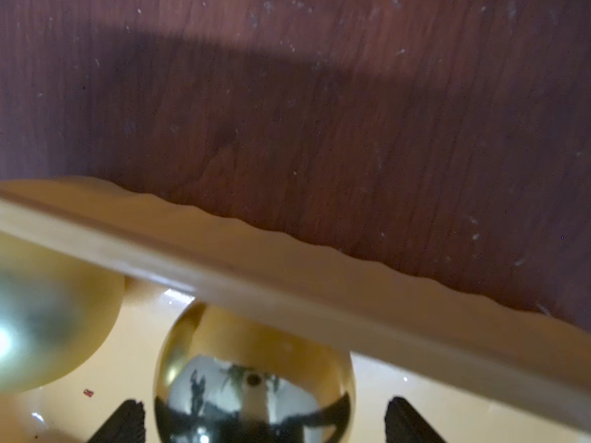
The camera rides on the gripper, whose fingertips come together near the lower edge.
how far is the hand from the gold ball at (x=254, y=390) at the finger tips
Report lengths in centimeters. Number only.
2.2
